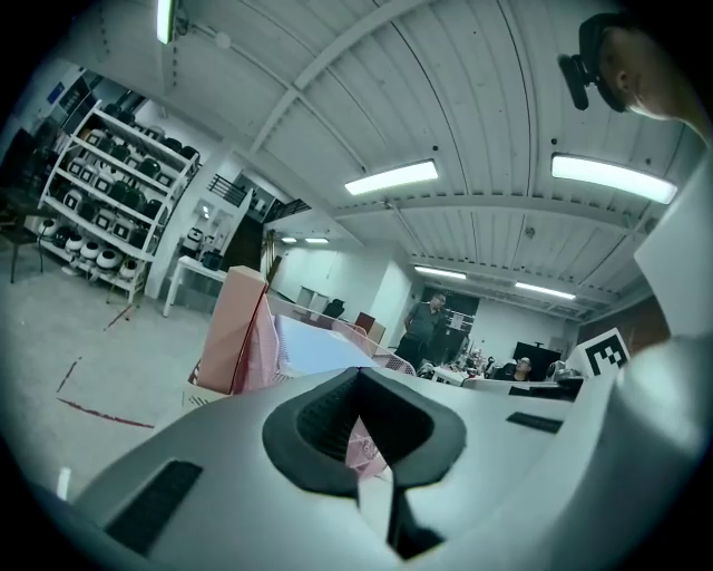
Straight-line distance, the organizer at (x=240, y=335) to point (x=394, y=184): 6.5 feet.
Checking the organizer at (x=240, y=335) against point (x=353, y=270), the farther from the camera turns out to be point (x=353, y=270).
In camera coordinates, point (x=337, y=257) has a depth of 15.8 feet.
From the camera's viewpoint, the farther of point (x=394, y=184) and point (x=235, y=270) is point (x=394, y=184).
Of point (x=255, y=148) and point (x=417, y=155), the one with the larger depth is point (x=255, y=148).
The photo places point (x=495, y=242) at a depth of 7.7 feet.
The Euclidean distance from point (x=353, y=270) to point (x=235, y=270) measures 13.5 feet.
